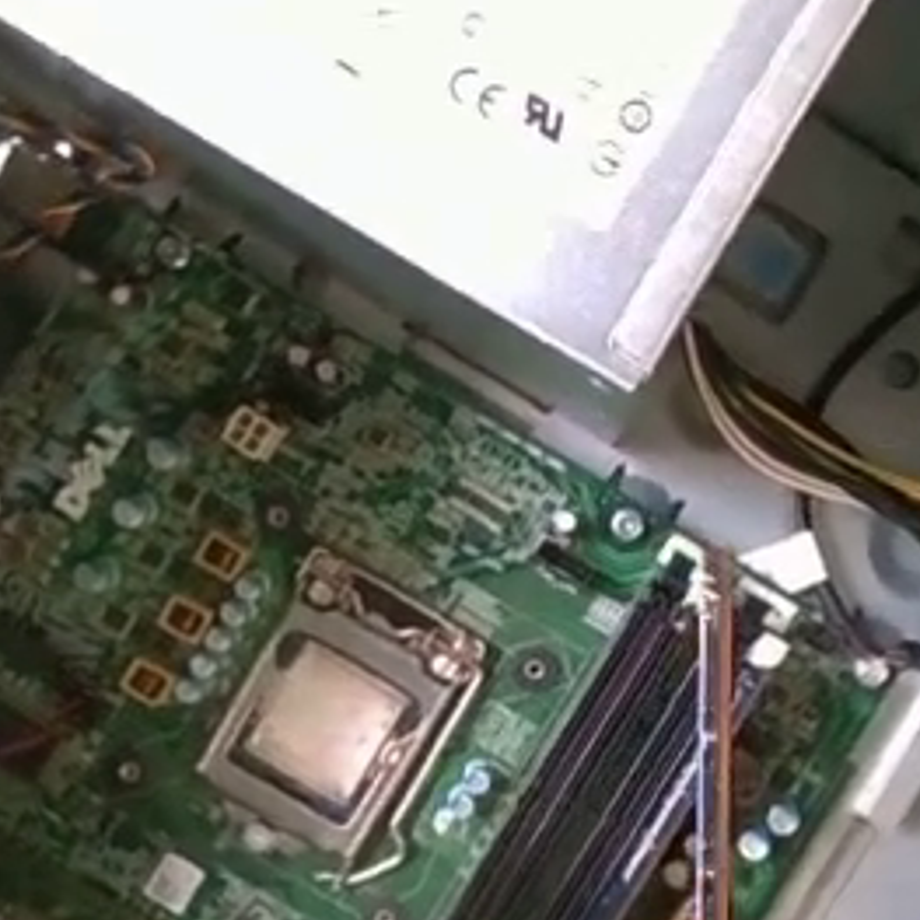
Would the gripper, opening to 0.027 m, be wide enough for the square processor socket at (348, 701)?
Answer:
no
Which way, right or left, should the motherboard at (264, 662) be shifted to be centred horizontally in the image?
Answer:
right
